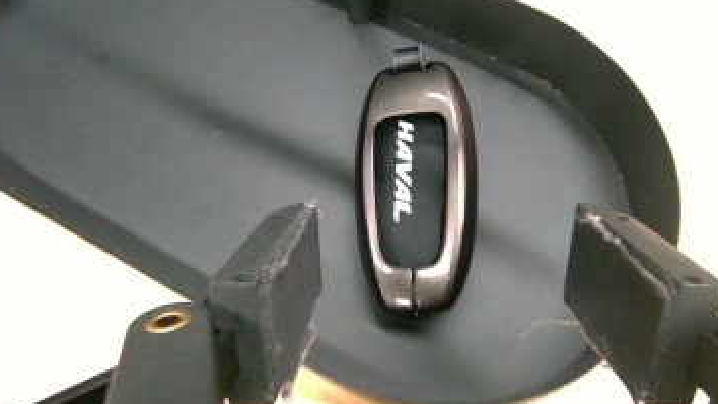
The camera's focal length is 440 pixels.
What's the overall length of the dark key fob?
9.4cm
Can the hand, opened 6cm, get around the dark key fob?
yes
